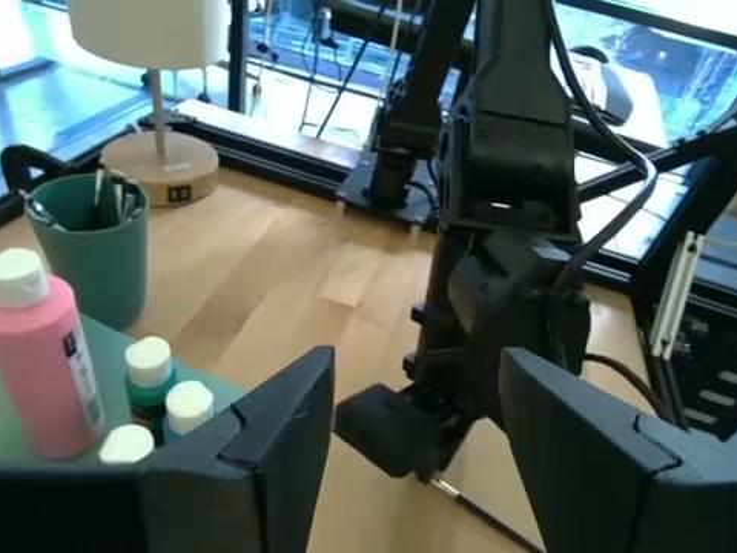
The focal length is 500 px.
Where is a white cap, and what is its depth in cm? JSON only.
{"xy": [16, 277], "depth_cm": 26.2}
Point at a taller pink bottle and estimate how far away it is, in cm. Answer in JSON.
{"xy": [29, 324], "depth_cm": 27.3}
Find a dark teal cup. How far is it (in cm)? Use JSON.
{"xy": [94, 243], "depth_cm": 37.0}
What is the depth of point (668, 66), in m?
3.065
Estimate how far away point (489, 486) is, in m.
0.405
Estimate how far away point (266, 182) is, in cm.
69.8
